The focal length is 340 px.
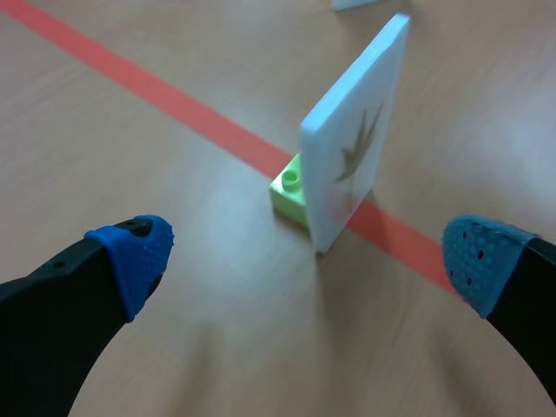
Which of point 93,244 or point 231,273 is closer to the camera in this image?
point 93,244

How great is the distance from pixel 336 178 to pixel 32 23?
28.3cm

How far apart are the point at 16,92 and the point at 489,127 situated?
0.301 meters

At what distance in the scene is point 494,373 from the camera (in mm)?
139

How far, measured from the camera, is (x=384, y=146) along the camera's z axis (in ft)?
0.643

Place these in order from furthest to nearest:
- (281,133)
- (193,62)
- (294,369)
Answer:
(193,62) > (281,133) > (294,369)

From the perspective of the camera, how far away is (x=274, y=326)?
0.492 ft

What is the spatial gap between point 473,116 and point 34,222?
0.839ft

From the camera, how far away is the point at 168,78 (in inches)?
8.91

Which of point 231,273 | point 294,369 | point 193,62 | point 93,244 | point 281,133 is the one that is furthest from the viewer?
point 193,62

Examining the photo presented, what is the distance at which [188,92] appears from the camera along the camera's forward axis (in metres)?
0.220

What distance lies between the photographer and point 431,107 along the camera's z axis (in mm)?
210

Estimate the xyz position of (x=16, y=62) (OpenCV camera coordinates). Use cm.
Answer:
(-18.5, -10.7, 23.7)

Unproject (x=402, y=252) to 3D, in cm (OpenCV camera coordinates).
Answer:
(5.9, 1.8, 16.5)

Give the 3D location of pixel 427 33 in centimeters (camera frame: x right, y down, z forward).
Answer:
(10.6, -13.1, 24.4)

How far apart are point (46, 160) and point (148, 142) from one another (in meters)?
0.059

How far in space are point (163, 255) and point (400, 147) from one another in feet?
0.481

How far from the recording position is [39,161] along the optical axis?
0.642 feet

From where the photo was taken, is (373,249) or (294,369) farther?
(373,249)

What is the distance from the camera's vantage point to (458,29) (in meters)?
0.246

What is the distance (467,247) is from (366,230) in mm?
76

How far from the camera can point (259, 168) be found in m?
0.190

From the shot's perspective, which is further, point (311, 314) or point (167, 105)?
point (167, 105)
